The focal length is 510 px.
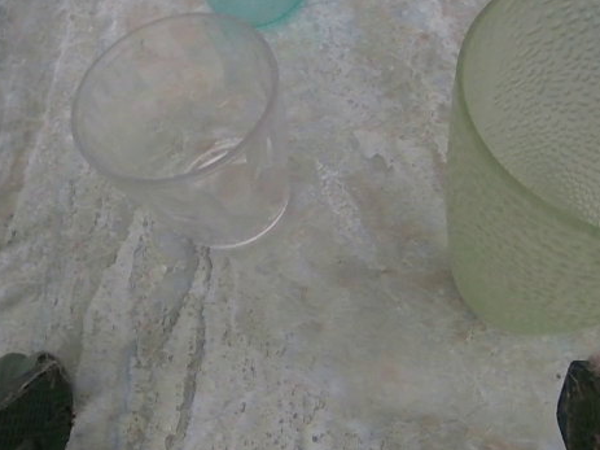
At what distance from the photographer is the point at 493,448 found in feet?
0.592

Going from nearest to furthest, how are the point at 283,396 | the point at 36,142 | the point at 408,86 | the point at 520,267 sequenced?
1. the point at 520,267
2. the point at 283,396
3. the point at 408,86
4. the point at 36,142

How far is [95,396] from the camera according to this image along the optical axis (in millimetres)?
210

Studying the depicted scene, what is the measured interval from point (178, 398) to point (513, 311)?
131 mm

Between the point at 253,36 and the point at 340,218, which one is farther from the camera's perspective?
the point at 340,218

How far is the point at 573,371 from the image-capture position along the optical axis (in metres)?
0.091

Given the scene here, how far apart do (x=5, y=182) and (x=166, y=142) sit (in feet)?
0.307

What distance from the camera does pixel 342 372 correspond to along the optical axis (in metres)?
0.199

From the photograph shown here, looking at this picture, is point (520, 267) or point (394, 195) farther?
point (394, 195)

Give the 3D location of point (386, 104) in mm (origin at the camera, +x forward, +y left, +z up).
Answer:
(250, -43, 60)

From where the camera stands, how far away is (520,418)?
0.601 ft

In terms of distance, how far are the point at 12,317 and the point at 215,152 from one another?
0.120 m

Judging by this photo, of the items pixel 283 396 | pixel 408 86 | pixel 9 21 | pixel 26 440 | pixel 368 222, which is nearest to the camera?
pixel 26 440

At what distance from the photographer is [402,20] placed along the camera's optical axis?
27.3 centimetres

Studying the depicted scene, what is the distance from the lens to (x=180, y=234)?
22.2 cm

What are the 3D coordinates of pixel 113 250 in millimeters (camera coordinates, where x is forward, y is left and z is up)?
(239, 88, -12)

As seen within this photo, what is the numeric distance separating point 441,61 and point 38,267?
0.223 meters

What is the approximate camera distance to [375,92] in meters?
0.255

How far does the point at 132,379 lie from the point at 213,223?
7.6cm

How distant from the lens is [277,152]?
188 mm

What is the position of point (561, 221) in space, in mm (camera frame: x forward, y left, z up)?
(95, -49, 1)

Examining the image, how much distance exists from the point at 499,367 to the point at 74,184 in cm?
21.5
